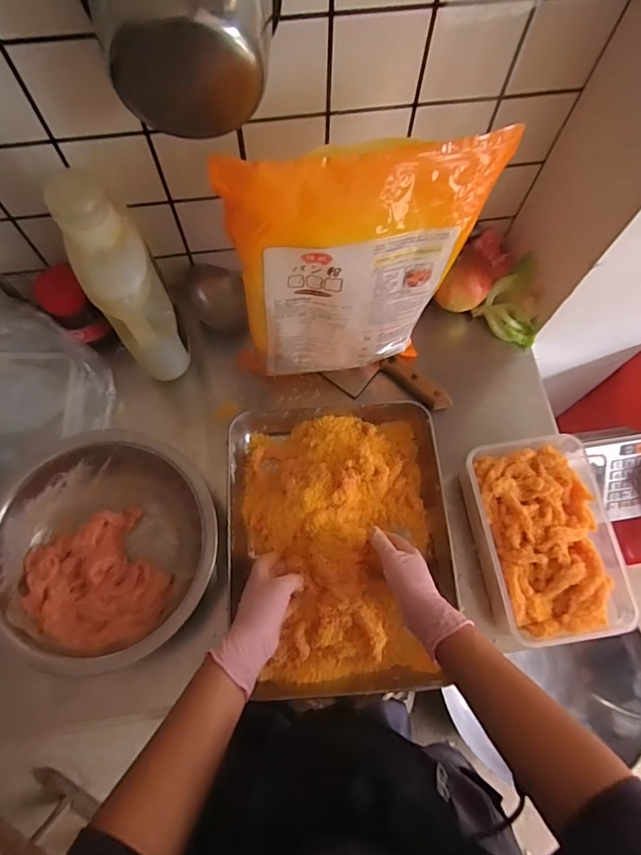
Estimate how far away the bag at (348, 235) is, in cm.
55.7
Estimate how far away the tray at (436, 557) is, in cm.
64.1
